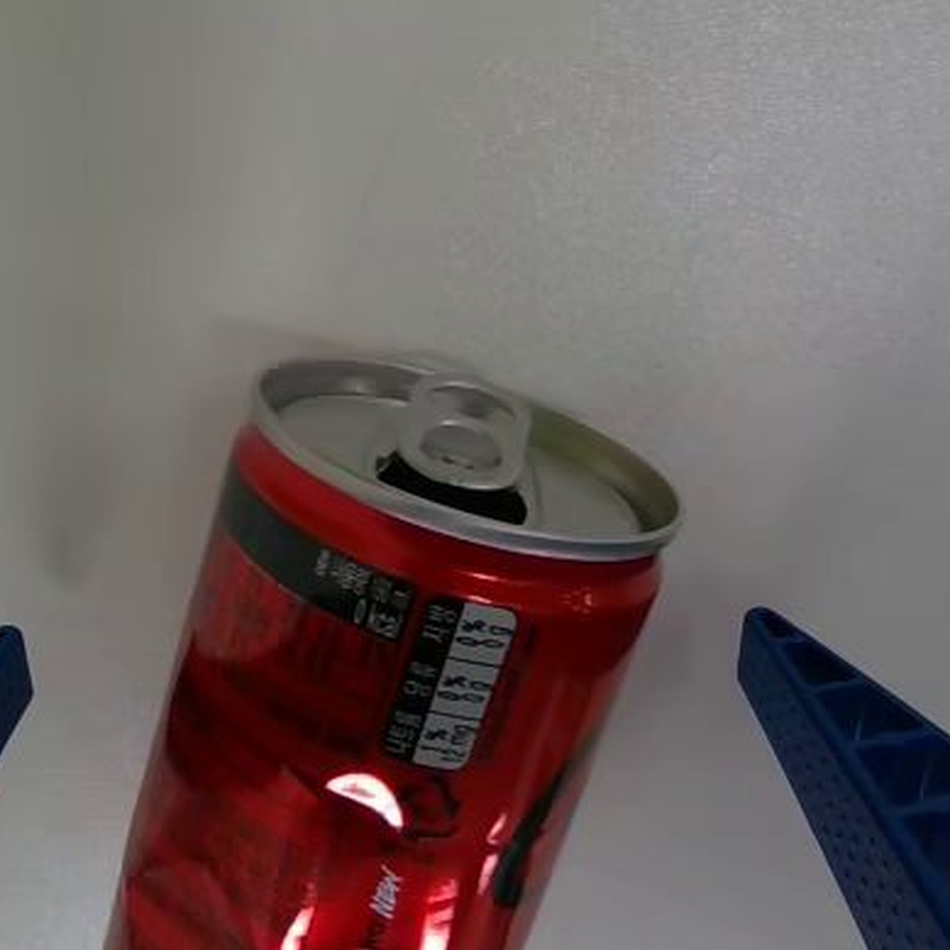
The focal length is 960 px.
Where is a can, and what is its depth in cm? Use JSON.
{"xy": [382, 763], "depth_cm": 9.6}
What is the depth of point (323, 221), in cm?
13.5
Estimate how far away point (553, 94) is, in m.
0.129
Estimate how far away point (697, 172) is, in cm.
13.0
